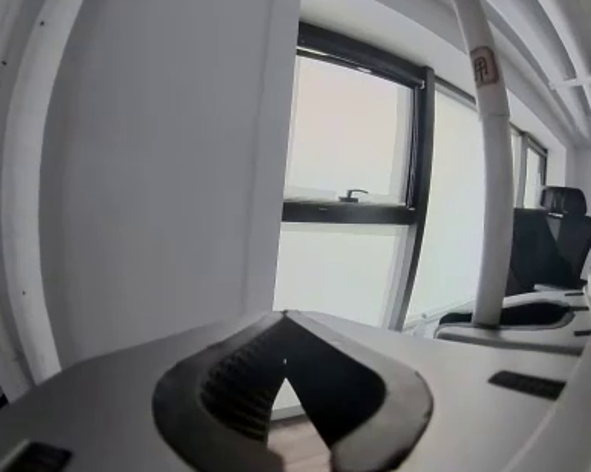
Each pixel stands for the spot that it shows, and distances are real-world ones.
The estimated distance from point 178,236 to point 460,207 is 1.76 metres.
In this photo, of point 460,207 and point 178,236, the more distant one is point 460,207.
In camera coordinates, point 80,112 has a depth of 0.43 metres.
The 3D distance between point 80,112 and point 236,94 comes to 0.46 metres.
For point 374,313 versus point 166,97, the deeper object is point 374,313.
